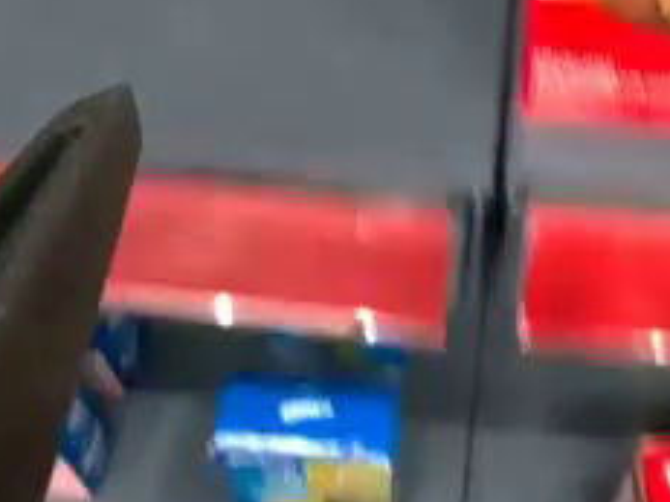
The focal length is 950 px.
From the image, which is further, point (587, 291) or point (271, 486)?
point (271, 486)

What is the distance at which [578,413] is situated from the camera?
0.595m

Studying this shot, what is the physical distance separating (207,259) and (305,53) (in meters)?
0.066

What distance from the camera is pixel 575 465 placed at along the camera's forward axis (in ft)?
1.894

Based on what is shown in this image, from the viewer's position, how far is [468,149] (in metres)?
0.248

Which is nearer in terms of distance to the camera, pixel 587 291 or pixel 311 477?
pixel 587 291

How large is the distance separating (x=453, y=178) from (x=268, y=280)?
5.7 centimetres

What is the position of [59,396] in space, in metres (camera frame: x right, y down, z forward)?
(-0.028, 0.015, 0.103)

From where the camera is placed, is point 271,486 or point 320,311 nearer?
point 320,311

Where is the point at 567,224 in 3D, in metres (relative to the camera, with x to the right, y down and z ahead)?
(0.058, -0.007, 0.232)

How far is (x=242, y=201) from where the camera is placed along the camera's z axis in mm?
252

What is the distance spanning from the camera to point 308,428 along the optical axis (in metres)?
0.479

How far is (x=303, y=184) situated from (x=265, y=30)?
5.8 cm

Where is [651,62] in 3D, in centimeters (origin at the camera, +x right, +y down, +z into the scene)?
(7.6, -4.5, 21.7)

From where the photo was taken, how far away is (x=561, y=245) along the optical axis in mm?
234

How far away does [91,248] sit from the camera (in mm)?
110

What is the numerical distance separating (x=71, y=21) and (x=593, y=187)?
0.164 meters

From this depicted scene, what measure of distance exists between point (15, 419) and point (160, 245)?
0.170 meters

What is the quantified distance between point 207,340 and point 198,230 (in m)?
0.384

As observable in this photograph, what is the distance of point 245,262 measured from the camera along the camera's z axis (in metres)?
0.256

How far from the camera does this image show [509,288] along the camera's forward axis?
24.9cm
